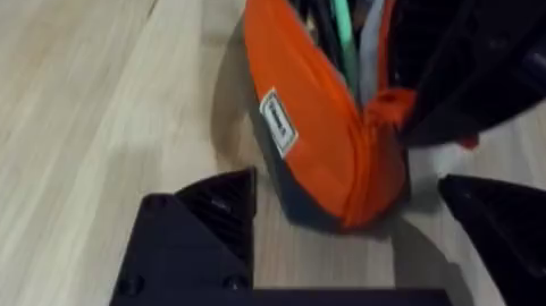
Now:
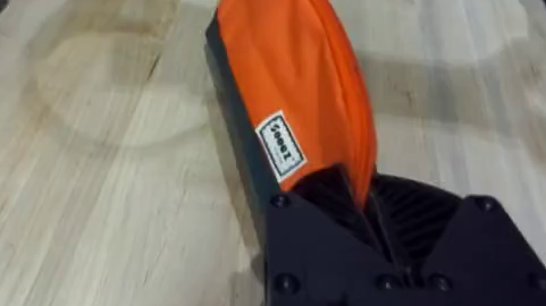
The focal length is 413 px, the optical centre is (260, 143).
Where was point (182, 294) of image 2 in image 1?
hidden
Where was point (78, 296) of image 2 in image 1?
[80, 214]
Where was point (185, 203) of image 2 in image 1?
[181, 135]
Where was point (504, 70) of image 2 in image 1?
hidden
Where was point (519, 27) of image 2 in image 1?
out of view
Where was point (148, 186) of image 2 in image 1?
[146, 118]
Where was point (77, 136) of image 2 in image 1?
[78, 71]
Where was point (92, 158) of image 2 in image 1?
[93, 91]
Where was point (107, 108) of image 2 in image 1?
[107, 45]
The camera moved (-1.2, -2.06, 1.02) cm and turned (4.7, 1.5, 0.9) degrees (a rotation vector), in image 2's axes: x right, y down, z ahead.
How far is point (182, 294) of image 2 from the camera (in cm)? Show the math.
Match in image 1: hidden, so can't triangulate
Estimated depth ≈ 23.5 cm
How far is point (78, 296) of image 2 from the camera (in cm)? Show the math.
Match in image 1: (80, 214)
Lens distortion: small
With the camera's turn undone = (80, 214) rotated by (-4.7, -1.5, -0.9) degrees = (65, 254)
Disparity in y = 254 − 296 = -42 px
Pixels from centre = 254 − 143 = 111 px
Depth = (focal length × move down − pixels from centre × move ahead) / disparity = (413 × (-2.06) − 111 × 1.02) / (-42) = (-850.78 − 113.22) / (-42) = -964 / (-42) = 23.0 cm
